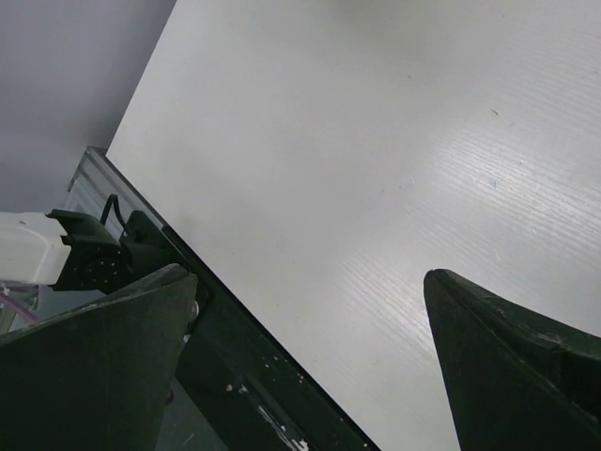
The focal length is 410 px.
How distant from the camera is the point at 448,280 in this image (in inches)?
5.01

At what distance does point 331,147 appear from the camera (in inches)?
16.75

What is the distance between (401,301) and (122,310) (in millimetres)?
303

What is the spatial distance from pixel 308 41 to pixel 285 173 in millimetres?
152

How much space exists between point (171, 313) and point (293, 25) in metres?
0.436

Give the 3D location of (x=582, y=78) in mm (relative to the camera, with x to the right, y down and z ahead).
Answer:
(219, -114, 303)

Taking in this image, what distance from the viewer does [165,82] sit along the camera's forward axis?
601 mm

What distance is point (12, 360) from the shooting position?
0.208 feet

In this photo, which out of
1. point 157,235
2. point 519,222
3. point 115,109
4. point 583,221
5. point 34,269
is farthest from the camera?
point 115,109

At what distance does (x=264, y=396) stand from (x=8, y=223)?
30.3cm

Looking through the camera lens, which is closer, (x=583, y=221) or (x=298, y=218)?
(x=583, y=221)

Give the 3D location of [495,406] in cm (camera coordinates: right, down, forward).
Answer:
(4.6, 4.2, 9.3)

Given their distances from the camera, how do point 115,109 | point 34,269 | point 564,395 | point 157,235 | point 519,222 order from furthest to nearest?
point 115,109 > point 157,235 > point 34,269 > point 519,222 > point 564,395

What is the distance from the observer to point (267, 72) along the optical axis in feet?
1.604

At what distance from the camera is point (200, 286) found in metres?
0.506

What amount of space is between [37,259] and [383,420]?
1.186ft

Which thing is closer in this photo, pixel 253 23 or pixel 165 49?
pixel 253 23

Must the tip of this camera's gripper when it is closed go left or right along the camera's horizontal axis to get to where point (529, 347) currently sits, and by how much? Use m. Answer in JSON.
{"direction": "right", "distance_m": 0.043}

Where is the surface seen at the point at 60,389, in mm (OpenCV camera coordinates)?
(-42, 29, 72)

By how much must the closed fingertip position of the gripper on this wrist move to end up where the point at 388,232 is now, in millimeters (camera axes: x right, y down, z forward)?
(80, -11, 230)

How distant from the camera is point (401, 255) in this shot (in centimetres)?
37.0

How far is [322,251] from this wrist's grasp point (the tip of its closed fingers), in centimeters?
27.0

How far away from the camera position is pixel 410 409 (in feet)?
1.148

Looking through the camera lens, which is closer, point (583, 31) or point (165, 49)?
point (583, 31)

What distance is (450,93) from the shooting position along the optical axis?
0.361m

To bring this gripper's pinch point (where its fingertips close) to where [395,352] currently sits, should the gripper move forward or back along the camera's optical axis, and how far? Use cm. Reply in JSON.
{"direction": "forward", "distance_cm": 21.4}

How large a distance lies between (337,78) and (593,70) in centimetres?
23.0
